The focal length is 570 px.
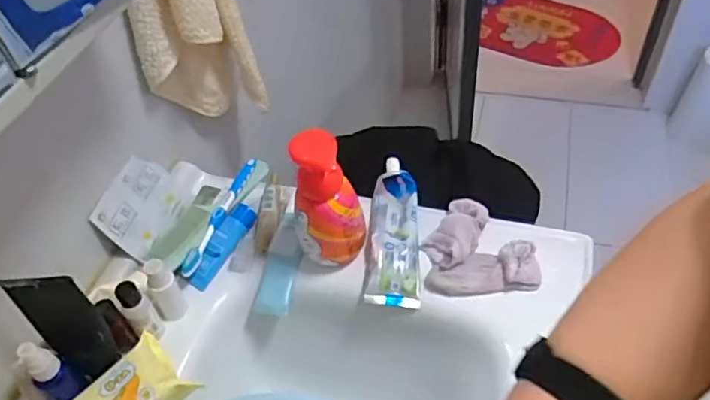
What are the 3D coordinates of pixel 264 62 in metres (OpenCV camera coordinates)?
(-0.280, -0.423, 1.773)

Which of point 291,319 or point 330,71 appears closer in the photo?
point 291,319

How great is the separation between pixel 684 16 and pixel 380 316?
1490 millimetres

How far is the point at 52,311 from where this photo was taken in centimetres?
48.1

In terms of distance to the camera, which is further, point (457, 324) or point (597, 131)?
point (597, 131)

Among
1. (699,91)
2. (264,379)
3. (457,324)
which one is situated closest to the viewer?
(457,324)

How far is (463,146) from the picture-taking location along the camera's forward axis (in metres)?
1.22

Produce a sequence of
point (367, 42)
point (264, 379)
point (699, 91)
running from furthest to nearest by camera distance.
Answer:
point (367, 42)
point (699, 91)
point (264, 379)

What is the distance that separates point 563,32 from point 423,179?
1.23 metres

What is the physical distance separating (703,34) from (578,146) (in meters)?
0.47

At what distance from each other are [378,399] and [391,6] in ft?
4.41

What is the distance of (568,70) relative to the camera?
78.27 inches

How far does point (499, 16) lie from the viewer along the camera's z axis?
2.21 meters

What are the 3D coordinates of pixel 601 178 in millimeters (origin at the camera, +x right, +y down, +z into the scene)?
(819, -71, 1907)

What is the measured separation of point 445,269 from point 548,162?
145.8cm

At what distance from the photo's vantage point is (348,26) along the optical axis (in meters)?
1.76

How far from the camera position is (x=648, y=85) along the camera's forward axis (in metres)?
1.82

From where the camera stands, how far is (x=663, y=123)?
1793 mm

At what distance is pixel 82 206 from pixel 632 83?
5.800ft

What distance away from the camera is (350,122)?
2033 mm

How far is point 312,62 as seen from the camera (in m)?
1.84

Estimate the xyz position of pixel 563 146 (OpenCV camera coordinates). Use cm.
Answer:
(69.6, -17.9, 191.3)

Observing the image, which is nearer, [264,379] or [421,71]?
[264,379]
